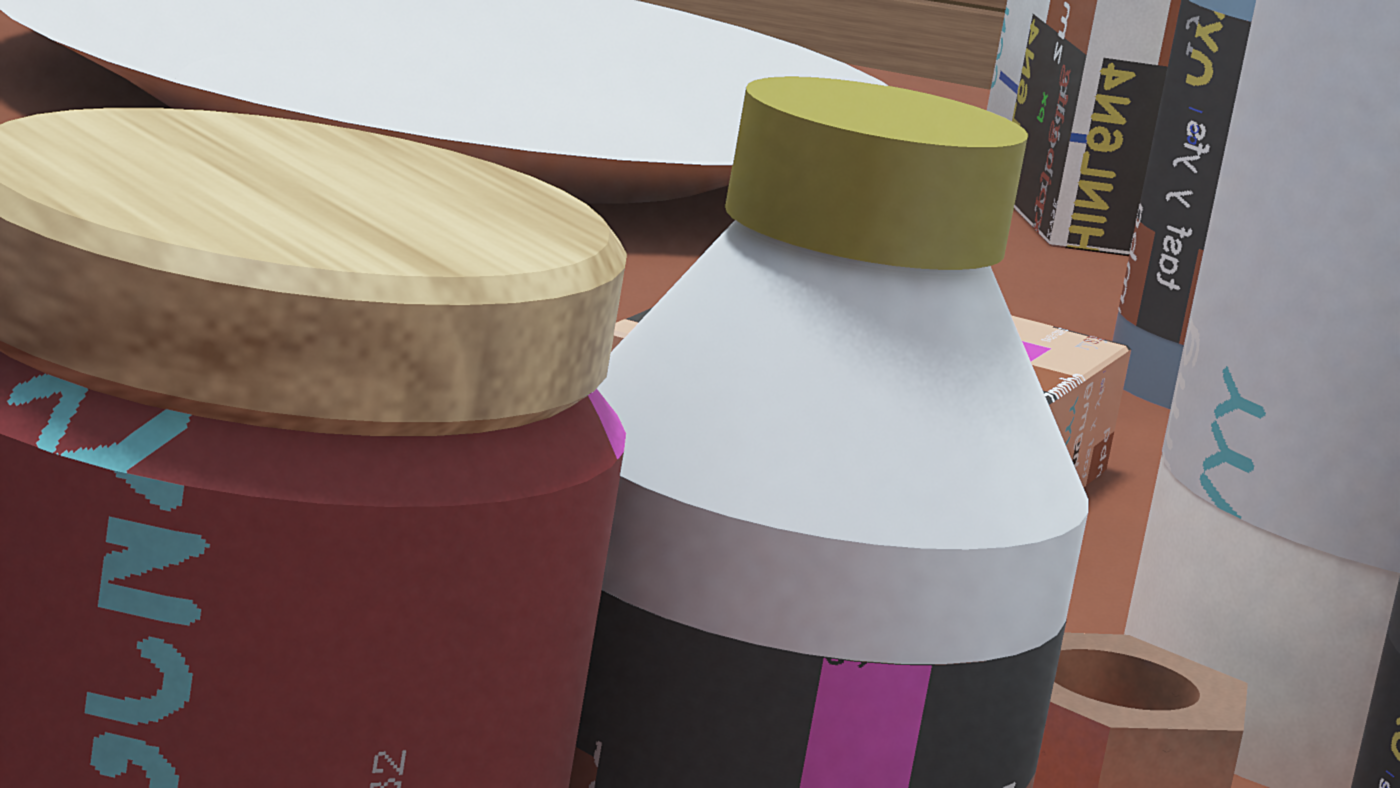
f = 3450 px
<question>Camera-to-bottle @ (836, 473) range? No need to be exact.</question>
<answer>346 millimetres</answer>
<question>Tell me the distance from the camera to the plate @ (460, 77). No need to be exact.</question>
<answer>981 millimetres</answer>
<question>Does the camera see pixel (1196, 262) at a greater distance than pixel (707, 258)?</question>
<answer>Yes</answer>
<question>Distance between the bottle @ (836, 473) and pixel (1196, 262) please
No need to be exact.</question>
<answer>425 millimetres</answer>
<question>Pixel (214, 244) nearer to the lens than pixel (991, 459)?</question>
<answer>Yes</answer>
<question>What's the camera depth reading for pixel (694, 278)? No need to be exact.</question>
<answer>364 millimetres</answer>
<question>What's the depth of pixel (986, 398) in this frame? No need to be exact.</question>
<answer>355 millimetres</answer>
